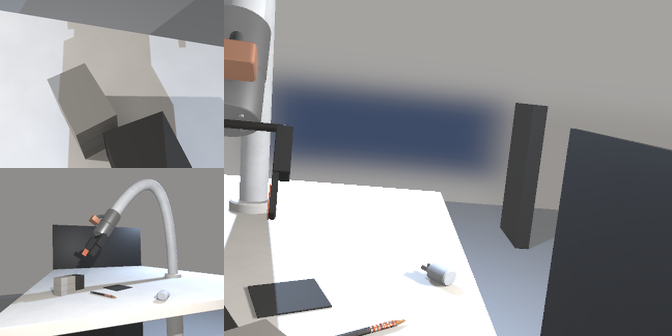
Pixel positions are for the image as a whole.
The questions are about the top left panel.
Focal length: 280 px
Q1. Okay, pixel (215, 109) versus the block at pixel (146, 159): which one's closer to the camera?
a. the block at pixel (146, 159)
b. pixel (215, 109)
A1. a. the block at pixel (146, 159)

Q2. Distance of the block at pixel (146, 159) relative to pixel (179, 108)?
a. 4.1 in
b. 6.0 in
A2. a. 4.1 in

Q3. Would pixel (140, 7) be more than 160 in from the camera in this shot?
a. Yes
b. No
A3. b. No

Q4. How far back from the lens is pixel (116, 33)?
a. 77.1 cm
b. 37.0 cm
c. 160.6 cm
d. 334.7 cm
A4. b. 37.0 cm

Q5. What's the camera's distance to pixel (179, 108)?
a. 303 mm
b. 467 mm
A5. a. 303 mm

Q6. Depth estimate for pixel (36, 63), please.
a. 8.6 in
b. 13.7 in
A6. b. 13.7 in

